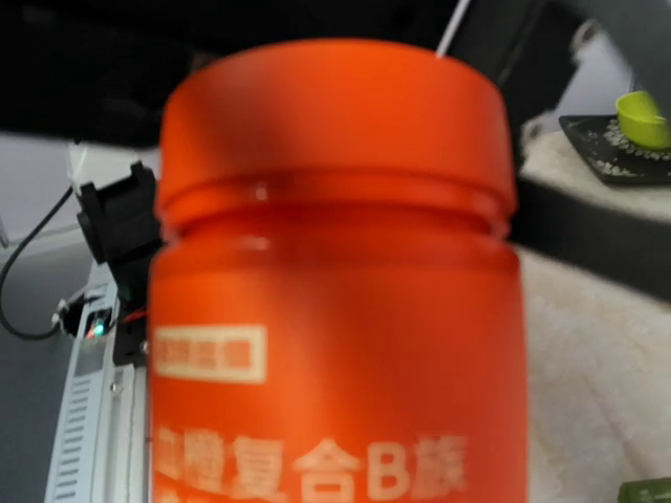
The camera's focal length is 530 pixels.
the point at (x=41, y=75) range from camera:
2.8 in
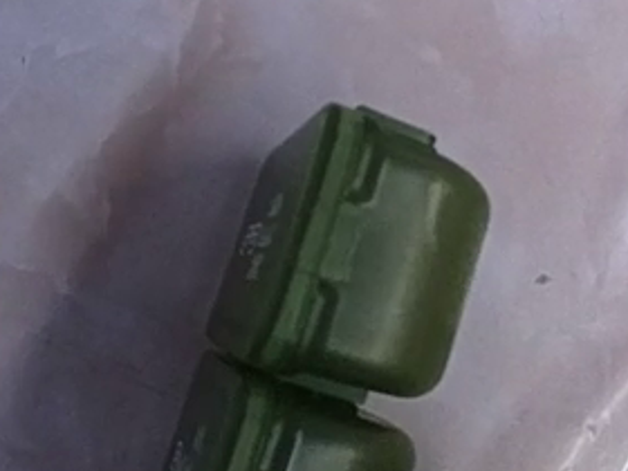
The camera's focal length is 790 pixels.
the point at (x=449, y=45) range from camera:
4.9 in
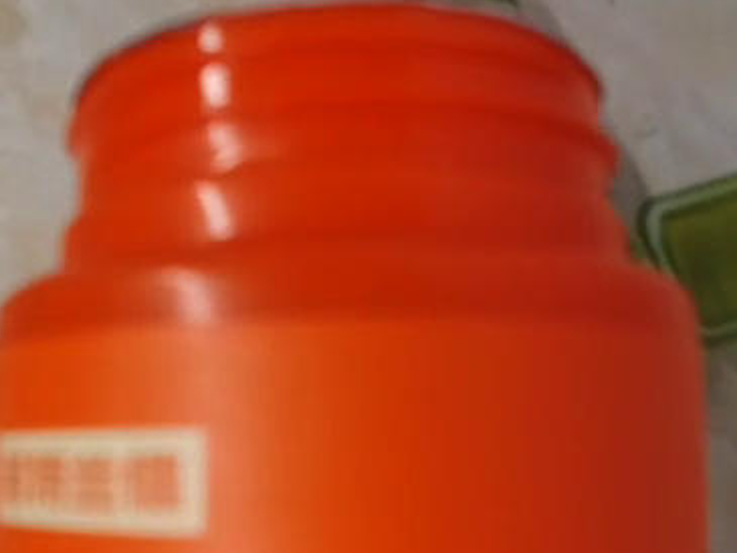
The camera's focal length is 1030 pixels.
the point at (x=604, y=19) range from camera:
8.7 in
